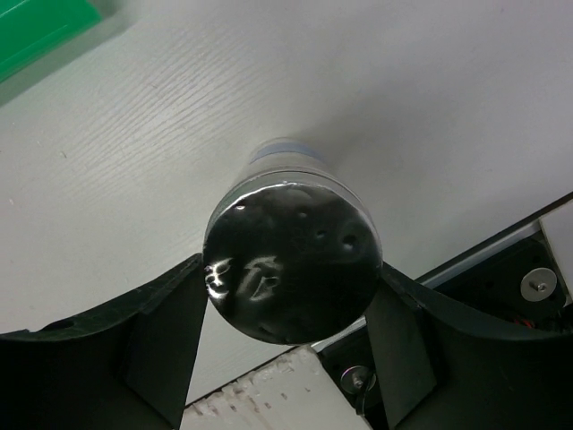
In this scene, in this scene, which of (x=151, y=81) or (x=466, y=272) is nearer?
(x=151, y=81)

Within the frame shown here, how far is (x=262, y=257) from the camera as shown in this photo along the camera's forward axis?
107 mm

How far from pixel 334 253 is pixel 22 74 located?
0.24 meters

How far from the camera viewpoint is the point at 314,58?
229 mm

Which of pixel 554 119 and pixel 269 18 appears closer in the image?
pixel 269 18

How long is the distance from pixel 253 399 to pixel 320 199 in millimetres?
266

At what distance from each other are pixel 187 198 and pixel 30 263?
13.2cm

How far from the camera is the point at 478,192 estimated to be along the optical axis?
259 millimetres

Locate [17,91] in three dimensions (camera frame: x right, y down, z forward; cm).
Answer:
(-17.4, -8.0, 22.8)

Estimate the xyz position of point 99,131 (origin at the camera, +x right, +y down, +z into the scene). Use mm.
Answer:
(-124, -56, 237)

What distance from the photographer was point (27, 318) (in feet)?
0.91

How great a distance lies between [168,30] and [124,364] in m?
0.21

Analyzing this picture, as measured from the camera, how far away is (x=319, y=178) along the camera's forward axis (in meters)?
0.11

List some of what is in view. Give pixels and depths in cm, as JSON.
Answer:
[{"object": "silver-capped jar", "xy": [288, 242], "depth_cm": 10.5}]

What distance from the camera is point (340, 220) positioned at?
0.10m

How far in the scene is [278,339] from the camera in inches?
4.60

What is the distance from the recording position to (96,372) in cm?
6.3
